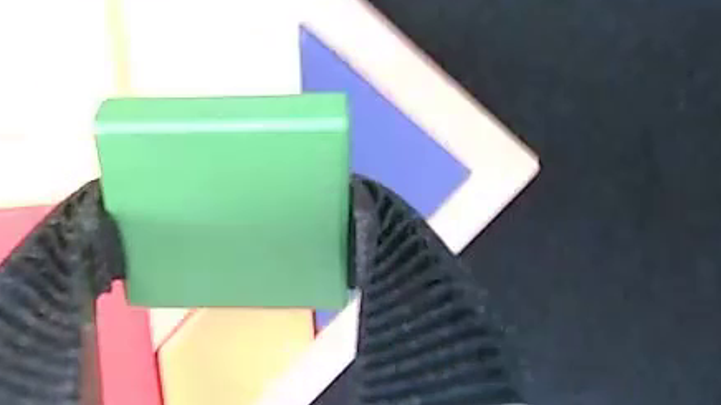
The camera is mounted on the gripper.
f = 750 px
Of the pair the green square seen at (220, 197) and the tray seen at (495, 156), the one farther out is the tray.
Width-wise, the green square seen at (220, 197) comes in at 3.9 centimeters.
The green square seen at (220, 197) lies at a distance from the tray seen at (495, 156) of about 6.9 centimeters.
